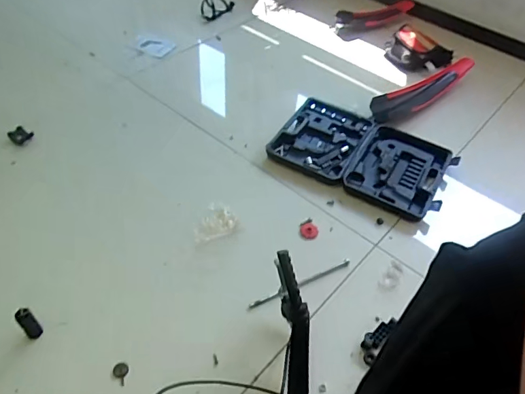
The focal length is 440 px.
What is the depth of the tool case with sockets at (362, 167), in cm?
102.0
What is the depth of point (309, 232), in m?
0.876
